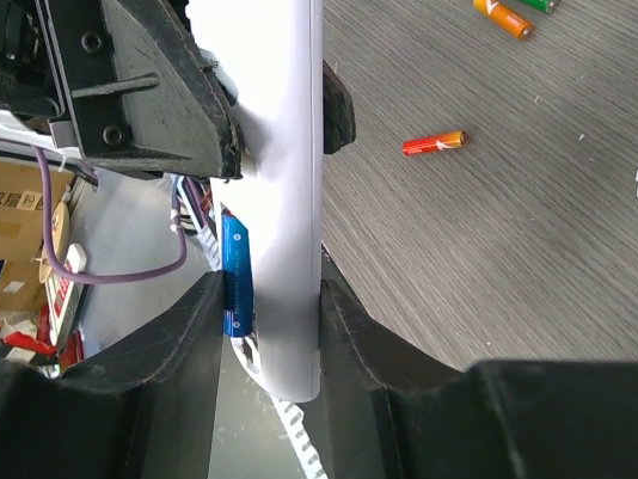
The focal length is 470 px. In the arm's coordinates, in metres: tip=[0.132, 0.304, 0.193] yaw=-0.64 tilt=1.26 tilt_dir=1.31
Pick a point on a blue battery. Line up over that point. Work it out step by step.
Blue battery: pixel (237, 264)
Where the gripper would land: (271, 285)
Error right in the picture ~ 0.006 m, ignoring height (the point only appears left of the landing spot because of the viewpoint)
Error up in the picture ~ 0.004 m
Picture right, in the arm's axes = (cos(yaw), sin(yaw)) = (cos(-0.64), sin(-0.64)) = (0.802, -0.597)
Picture up, in the arm's axes = (-sin(yaw), cos(yaw)) = (0.597, 0.802)
Move = error right * picture right + error up * picture up = 0.006 * (0.802, -0.597) + 0.004 * (0.597, 0.802) = (0.007, 0.000) m
Target = tip + move = (0.132, 0.304) + (0.007, 0.000) = (0.139, 0.304) m
Length of the move = sqrt(0.007**2 + 0.000**2) = 0.007 m
Already lined up (within 0.02 m)? 0.007 < 0.02, so yes
